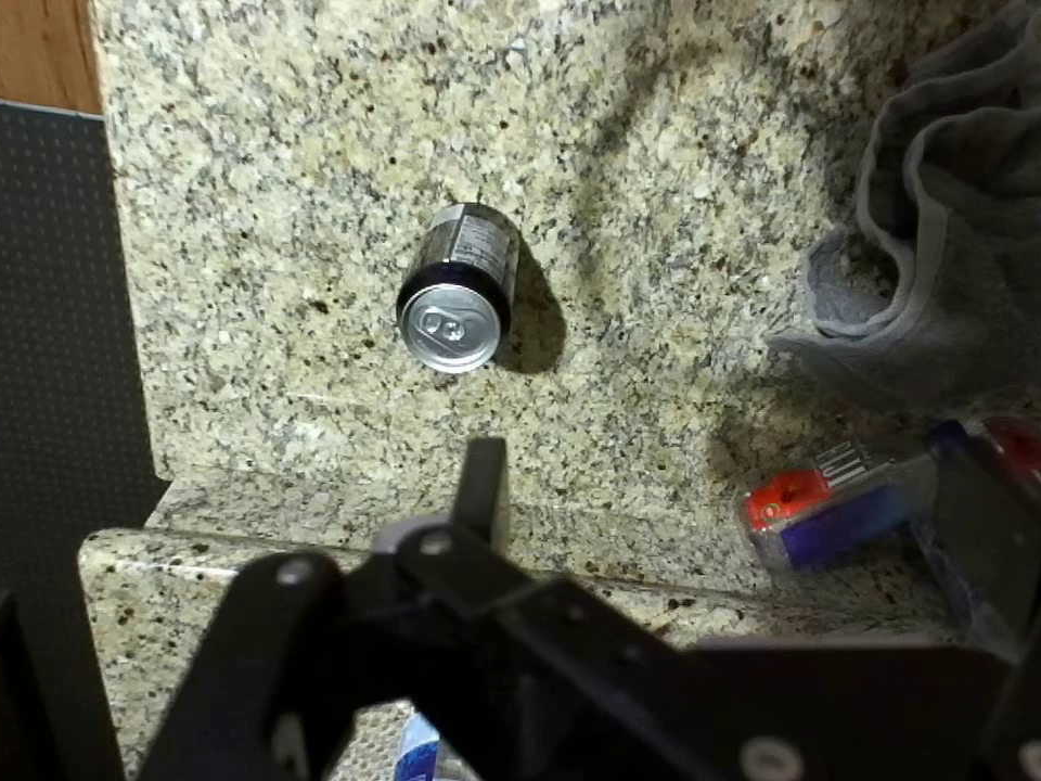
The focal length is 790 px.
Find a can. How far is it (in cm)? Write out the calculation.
Pixel: (461, 274)
Endpoints: (412, 264), (511, 311)
Size in pixels = sqrt((511 - 412)^2 + (311 - 264)^2) = 110 px
True size: about 5.9 cm
Depth = focal length * true size / size in pixels = 790 * 5.9 / 110 = 42.4 cm
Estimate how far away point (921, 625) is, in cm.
60.4
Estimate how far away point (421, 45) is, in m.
0.47
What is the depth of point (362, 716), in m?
0.61
